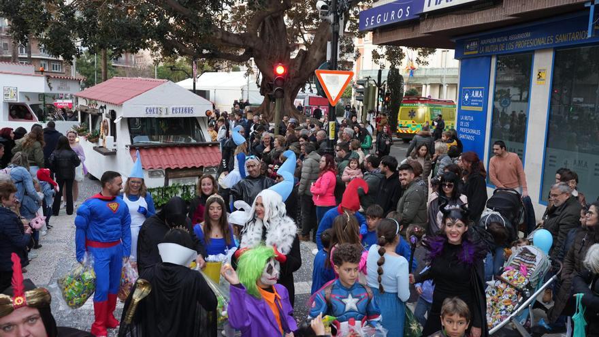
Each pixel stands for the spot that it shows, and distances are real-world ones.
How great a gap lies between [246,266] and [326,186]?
4744 mm

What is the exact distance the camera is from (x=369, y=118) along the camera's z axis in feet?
88.4

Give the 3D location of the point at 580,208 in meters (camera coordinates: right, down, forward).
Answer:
(3.18, 0.45, 6.23)

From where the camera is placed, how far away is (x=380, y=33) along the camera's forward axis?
1494 cm

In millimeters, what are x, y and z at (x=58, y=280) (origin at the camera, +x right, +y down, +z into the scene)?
(-2469, 1142, 5637)

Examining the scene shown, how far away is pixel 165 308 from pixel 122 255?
8.03 ft

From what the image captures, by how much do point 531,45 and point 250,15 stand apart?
20.6 m

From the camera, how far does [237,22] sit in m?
30.1

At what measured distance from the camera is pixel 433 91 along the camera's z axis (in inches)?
2254

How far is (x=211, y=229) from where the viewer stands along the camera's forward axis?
222 inches

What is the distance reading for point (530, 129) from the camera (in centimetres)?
1127

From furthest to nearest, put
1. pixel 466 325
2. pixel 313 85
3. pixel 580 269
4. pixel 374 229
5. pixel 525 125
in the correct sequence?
pixel 313 85, pixel 525 125, pixel 374 229, pixel 580 269, pixel 466 325

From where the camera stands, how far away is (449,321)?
159 inches

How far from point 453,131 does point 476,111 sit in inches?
49.6

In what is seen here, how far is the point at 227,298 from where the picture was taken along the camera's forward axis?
4.57m

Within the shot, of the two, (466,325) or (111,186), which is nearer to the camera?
(466,325)

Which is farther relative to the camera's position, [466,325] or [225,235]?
[225,235]

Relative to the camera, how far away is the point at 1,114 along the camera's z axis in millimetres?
18375

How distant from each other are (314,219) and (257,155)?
170 inches

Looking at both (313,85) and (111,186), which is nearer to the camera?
(111,186)

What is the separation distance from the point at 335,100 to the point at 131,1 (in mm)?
14306

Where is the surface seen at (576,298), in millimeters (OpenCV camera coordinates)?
(2321, 1088, 4609)

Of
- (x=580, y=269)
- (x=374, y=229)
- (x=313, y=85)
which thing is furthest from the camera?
(x=313, y=85)
